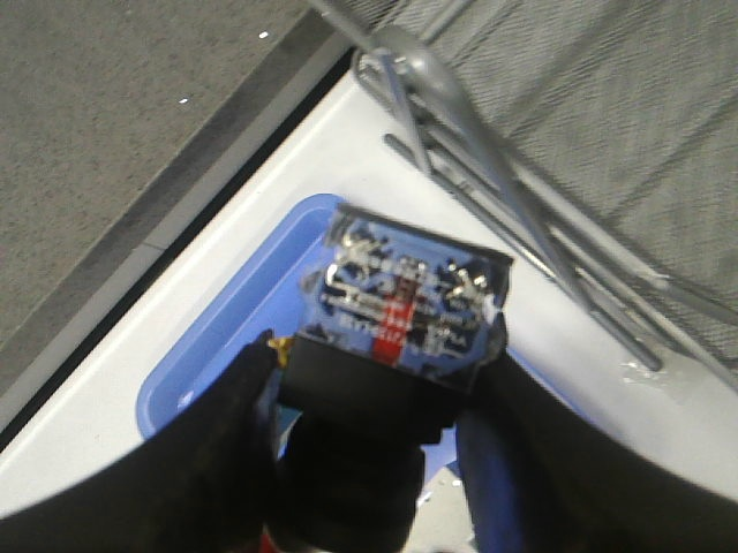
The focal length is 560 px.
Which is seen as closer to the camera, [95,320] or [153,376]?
[153,376]

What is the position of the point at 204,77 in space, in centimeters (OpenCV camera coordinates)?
(-13.7, -14.4, 47.3)

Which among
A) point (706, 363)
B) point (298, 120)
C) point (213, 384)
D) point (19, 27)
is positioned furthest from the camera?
point (19, 27)

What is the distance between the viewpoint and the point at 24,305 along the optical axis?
1.569ft

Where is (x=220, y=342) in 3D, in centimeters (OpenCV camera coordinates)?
(-13.0, 8.0, 49.5)

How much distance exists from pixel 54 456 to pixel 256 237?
0.288 m

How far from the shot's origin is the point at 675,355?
0.386 m

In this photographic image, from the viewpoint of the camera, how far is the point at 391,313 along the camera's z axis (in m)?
0.101

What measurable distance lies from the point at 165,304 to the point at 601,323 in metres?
0.385

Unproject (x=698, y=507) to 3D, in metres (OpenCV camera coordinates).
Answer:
(0.036, 0.028, 0.063)

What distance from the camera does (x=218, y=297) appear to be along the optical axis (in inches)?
19.08

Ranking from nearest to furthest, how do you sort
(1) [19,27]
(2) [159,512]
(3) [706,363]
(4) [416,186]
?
(2) [159,512] → (3) [706,363] → (4) [416,186] → (1) [19,27]

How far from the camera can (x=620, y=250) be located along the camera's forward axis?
238mm

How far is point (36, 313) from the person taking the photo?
0.476 m

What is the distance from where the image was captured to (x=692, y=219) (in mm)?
393

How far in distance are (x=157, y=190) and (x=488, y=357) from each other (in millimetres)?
425

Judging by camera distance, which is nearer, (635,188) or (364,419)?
(364,419)

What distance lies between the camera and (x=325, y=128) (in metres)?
0.529

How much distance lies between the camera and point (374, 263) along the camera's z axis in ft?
0.338

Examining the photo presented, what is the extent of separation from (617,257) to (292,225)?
294 mm

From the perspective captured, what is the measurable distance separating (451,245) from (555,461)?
0.138 ft

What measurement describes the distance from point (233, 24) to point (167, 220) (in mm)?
178

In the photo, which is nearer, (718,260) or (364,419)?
(364,419)
